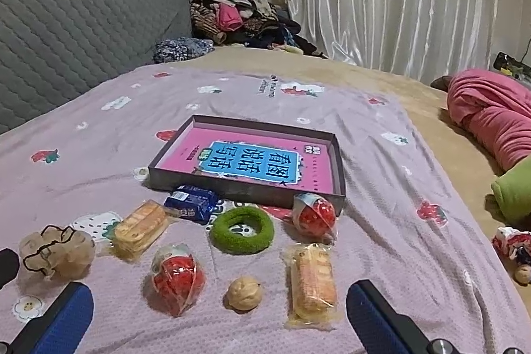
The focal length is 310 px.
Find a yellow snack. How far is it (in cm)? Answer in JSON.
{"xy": [140, 230], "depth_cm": 34.4}
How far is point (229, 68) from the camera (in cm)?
116.1
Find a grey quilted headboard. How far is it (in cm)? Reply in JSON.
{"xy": [16, 57], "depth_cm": 63.4}
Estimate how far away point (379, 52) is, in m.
2.22
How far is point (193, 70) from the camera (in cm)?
105.7
